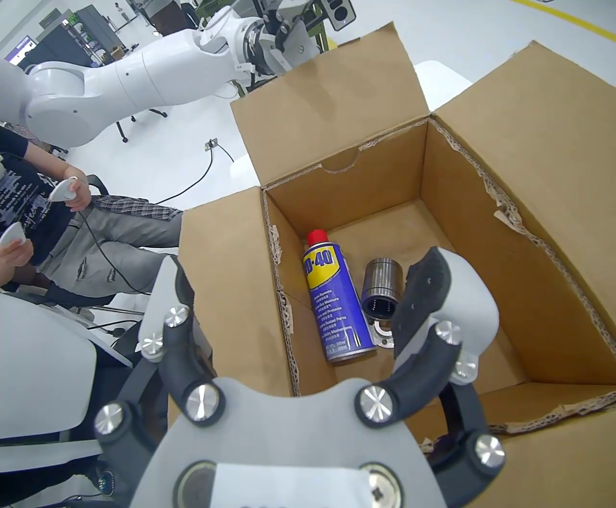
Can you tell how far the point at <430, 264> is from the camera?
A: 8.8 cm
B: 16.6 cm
A
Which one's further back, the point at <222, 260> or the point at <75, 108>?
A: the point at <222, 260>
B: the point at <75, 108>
B
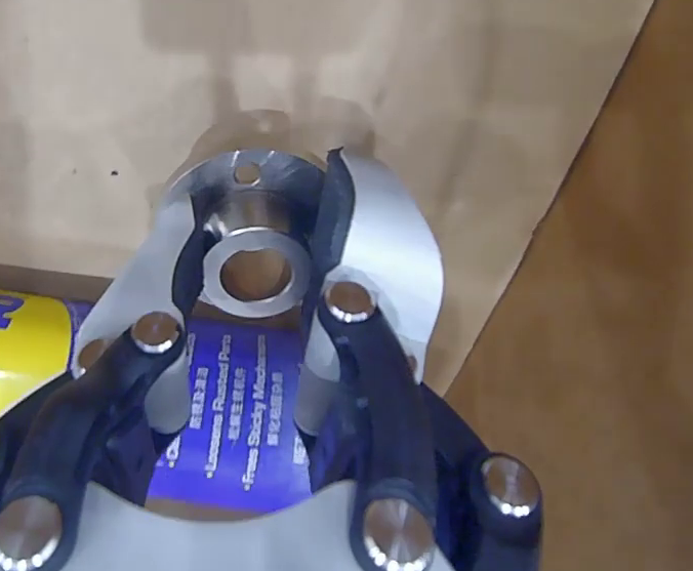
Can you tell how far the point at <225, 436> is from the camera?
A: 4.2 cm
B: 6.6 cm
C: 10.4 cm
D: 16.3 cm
D
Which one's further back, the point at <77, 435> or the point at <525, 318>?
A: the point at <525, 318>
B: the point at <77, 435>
A
